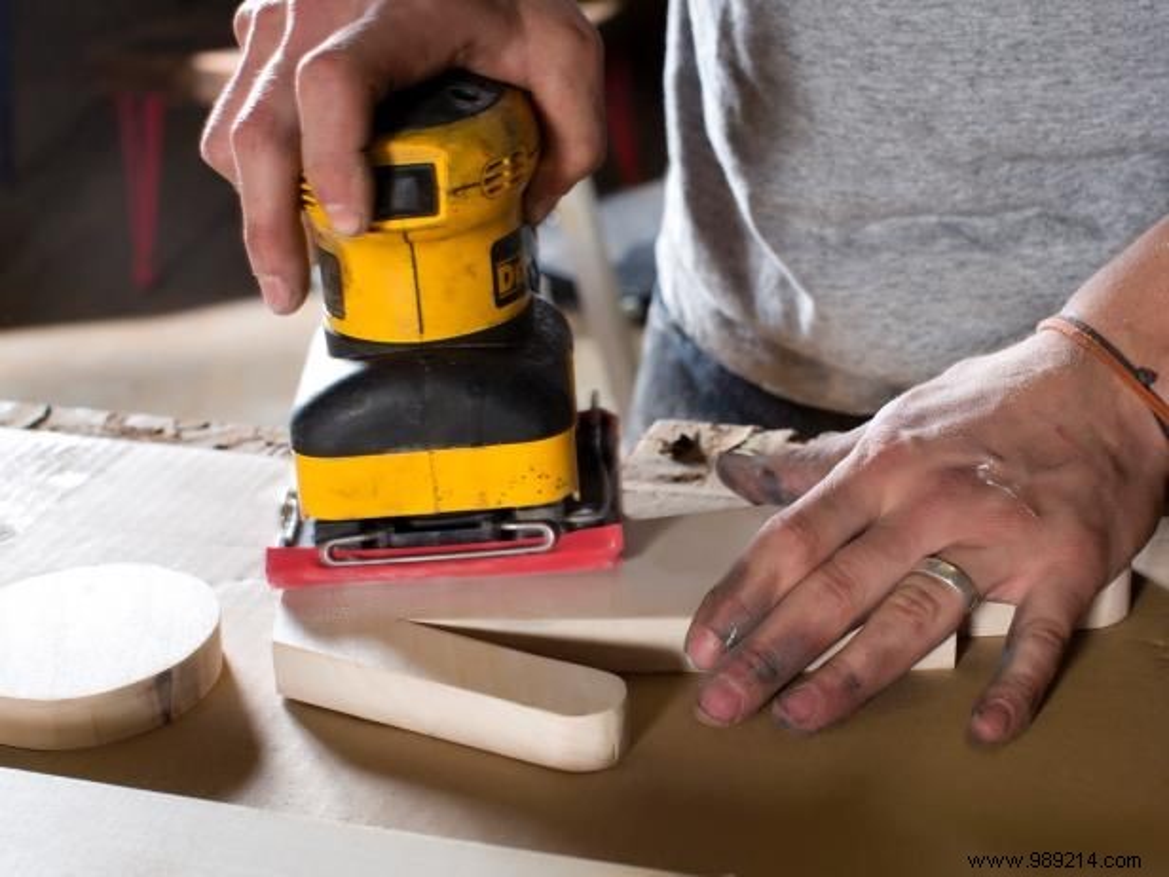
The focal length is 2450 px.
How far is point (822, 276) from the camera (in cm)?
88.7
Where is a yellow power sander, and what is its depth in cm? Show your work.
Location: (443, 369)
Edges: (443, 574), (450, 73)
Apparent size = √((450 − 443)² + (574 − 73)²) = 501 px
Real size ≈ 14.6 cm
Depth = focal length × real size / apparent size = 2450 × 14.6 / 501 = 71.4 cm
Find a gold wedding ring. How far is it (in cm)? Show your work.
Location: (949, 579)
Edges: (923, 559), (982, 600)
Apparent size = √((982 − 923)² + (600 − 559)²) = 72 px
Real size ≈ 2.1 cm
Depth = focal length × real size / apparent size = 2450 × 2.1 / 72 = 71.5 cm
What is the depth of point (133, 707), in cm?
68.6
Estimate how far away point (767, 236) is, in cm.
89.6
